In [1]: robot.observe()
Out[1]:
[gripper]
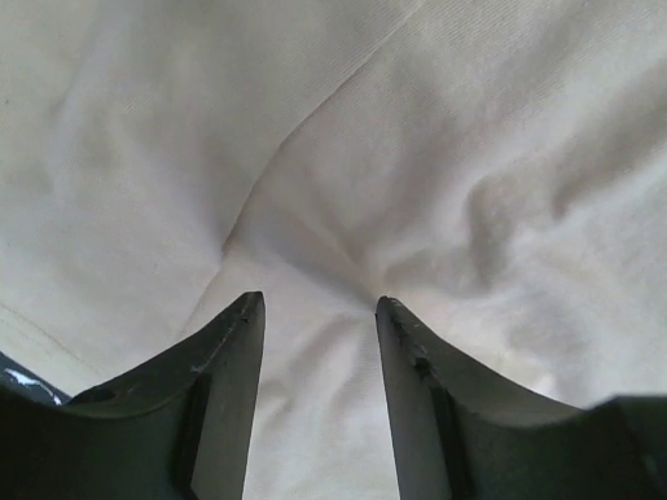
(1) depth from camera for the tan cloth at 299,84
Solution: 132 millimetres
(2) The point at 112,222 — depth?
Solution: 170 millimetres
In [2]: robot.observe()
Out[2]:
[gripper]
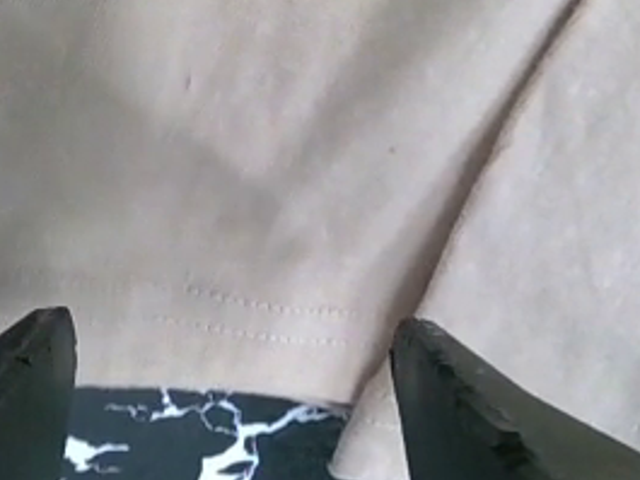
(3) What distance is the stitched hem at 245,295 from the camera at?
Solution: 187 millimetres
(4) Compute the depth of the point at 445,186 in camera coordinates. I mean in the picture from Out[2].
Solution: 188 millimetres
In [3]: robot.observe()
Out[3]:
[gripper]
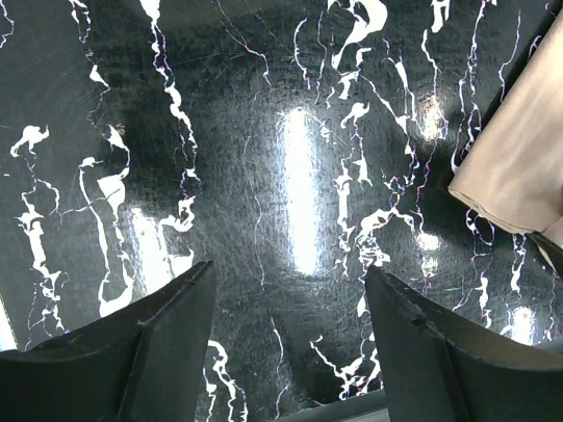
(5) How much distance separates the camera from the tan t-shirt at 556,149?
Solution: 310 millimetres
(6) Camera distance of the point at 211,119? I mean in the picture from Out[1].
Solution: 142 millimetres
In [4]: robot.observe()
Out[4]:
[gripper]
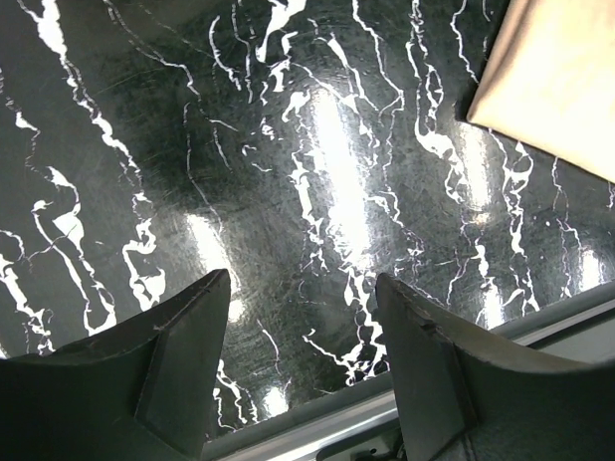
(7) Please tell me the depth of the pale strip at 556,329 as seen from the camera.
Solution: 359 millimetres
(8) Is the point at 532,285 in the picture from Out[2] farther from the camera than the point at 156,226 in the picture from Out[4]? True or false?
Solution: false
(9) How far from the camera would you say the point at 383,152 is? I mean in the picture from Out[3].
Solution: 277 millimetres
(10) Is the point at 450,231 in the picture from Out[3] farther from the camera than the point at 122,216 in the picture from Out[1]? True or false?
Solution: true
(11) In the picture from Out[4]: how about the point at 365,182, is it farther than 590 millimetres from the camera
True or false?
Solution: false
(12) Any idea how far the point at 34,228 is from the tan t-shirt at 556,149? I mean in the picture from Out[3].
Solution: 369 millimetres
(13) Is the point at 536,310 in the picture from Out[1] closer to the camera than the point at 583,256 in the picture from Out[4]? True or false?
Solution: true
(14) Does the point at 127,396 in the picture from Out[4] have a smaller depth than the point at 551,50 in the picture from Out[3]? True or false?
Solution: true
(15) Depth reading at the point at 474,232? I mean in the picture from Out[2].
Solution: 194 millimetres
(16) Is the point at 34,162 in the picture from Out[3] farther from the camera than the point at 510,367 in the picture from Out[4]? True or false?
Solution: true
